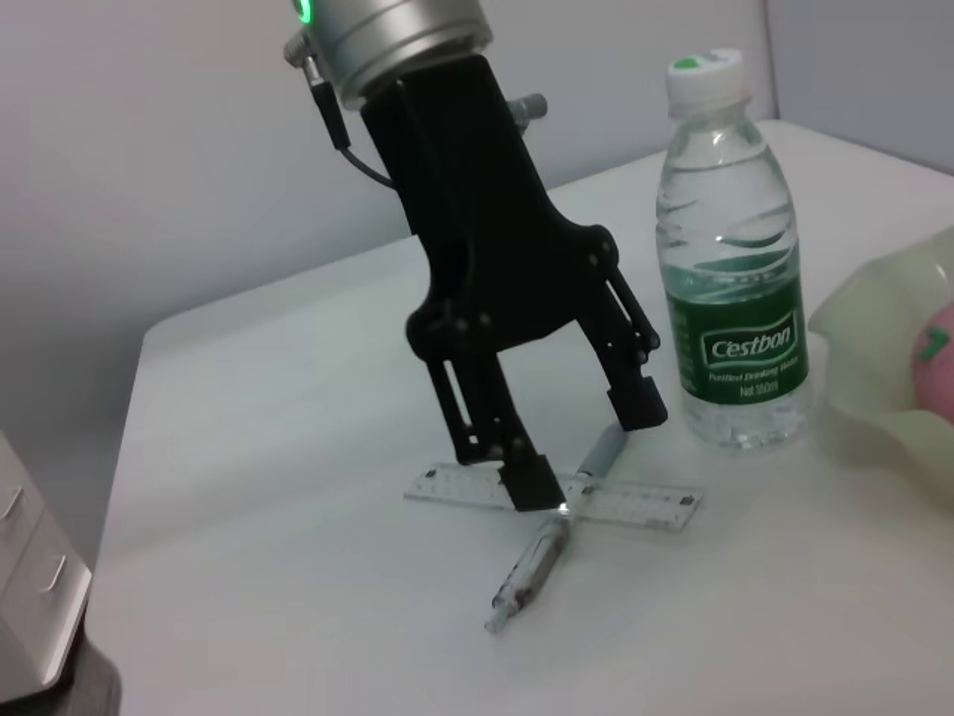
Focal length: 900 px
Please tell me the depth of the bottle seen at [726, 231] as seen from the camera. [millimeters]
378
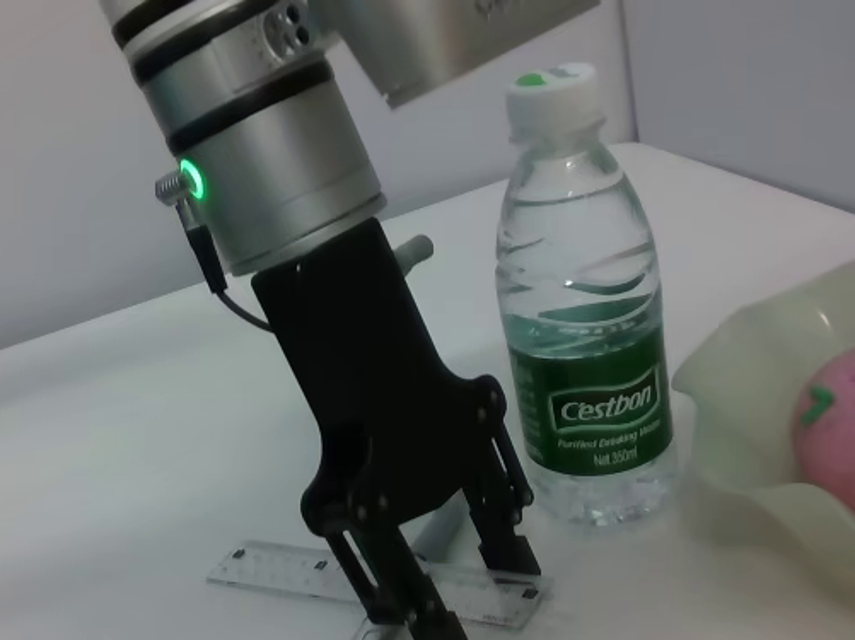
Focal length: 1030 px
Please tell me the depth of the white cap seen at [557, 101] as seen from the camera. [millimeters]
352
